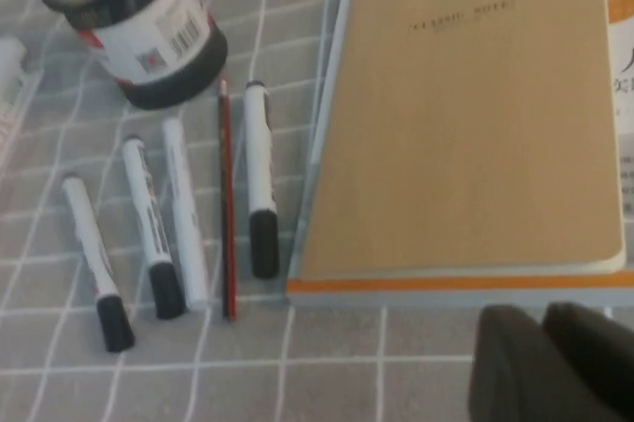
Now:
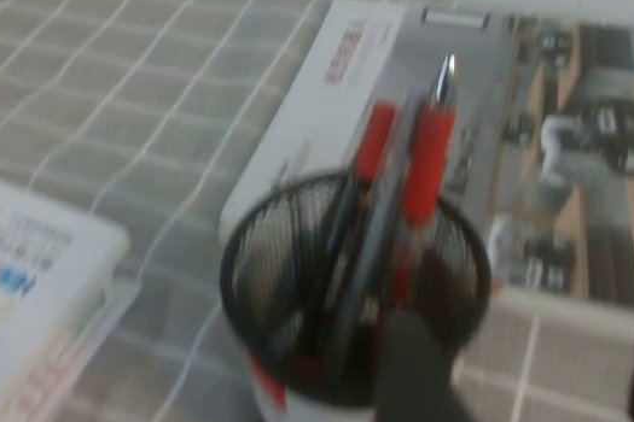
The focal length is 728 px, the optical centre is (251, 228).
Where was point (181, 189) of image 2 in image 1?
[52, 15]
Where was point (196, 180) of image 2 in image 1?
hidden
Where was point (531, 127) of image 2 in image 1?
out of view
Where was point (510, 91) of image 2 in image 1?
out of view
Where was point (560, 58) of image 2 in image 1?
out of view
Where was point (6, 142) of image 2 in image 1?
out of view
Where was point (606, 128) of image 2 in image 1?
out of view
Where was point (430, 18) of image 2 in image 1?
out of view
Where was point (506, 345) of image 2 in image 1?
out of view
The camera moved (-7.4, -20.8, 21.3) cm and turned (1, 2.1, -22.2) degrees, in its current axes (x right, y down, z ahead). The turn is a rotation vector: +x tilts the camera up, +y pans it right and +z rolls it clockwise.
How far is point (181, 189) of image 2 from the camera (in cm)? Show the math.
In image 1: (52, 15)
Lens distortion: small
Corrected for the turn = (52, 15) rotated by (-1, -2.1, 22.2) degrees = (118, -38)
Shift in y = -38 - 189 = -227 px
Pixels from centre = -38 - 228 = -266 px
Depth = (focal length * move down - pixels from centre * move ahead) / shift = (728 * (-20.8) - (-266) * 21.3) / (-227) = (-15142.4 - (-5665.8)) / (-227) = -9476.6 / (-227) = 41.7 cm
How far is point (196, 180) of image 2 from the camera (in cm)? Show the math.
In image 1: hidden, so can't triangulate
Depth by eye: about 42.6 cm
